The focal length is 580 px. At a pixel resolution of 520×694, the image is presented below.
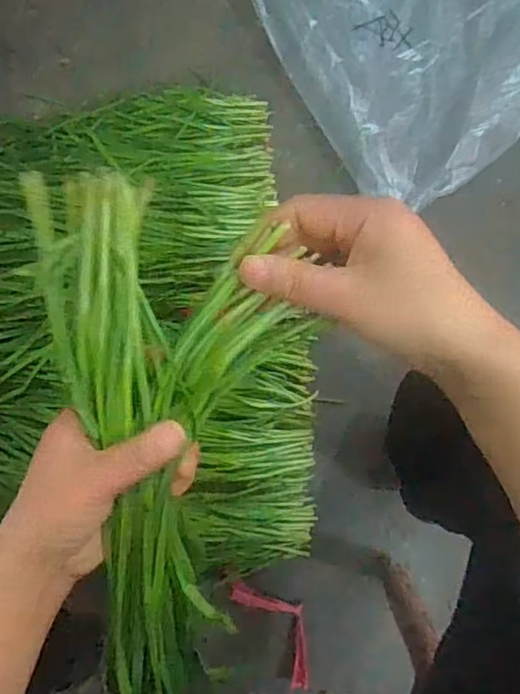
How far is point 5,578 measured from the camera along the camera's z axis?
11.58 inches

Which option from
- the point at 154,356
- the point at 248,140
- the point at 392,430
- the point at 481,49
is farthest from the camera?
the point at 481,49

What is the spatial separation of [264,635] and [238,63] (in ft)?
2.600

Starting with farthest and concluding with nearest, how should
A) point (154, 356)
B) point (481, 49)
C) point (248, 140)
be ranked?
point (481, 49)
point (248, 140)
point (154, 356)

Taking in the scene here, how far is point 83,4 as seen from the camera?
84.8 centimetres

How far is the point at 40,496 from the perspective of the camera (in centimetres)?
30.7

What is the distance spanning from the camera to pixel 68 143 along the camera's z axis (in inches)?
29.82

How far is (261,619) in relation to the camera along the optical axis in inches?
31.42

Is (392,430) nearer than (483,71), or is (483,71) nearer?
(392,430)

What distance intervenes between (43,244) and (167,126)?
539 mm

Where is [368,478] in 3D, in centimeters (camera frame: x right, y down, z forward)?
(14.2, 17.2, 79.0)

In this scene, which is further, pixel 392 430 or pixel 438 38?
pixel 438 38

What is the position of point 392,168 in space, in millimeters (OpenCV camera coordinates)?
(184, -251, 802)

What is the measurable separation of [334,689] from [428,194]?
66.3 cm

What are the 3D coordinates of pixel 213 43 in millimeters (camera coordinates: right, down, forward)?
(-69, -442, 809)

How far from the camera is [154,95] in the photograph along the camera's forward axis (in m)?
0.773

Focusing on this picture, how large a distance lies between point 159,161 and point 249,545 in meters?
0.483

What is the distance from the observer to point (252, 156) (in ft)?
2.436

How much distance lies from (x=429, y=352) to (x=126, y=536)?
185 millimetres

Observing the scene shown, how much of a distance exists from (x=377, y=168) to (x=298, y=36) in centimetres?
22.5

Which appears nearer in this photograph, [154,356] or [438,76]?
[154,356]

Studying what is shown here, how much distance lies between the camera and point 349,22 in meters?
0.815

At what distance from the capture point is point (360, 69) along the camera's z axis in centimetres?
80.2
